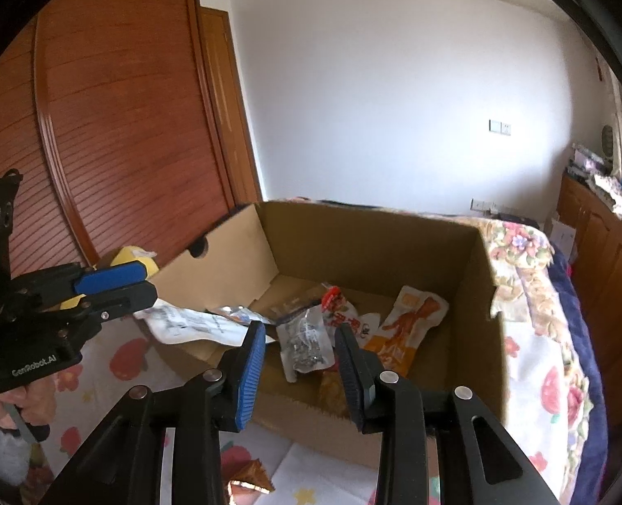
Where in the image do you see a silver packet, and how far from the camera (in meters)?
(234, 313), 0.295 meters

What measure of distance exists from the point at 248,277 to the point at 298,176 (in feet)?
6.180

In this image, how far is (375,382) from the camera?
77mm

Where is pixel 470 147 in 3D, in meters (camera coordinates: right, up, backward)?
(1.112, 0.737, -1.389)

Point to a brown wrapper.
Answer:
(248, 481)

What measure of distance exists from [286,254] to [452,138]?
1655mm

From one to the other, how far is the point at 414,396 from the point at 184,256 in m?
0.264

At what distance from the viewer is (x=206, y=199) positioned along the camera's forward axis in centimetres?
102.5

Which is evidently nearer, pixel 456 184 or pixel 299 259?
pixel 299 259

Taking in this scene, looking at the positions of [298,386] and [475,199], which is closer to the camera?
[298,386]

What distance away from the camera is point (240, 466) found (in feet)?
0.536

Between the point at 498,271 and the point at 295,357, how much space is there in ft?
2.728

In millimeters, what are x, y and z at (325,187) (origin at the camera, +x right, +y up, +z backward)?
(121, 544, -2071)

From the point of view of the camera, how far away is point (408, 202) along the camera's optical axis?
1835 millimetres

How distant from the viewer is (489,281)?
0.176 m

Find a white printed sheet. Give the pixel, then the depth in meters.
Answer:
[187, 326], 0.178 meters

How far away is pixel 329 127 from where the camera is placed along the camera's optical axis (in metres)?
1.754

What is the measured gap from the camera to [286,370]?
0.251 metres

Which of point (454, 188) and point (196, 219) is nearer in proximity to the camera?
point (196, 219)

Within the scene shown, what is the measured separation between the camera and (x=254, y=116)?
6.312ft
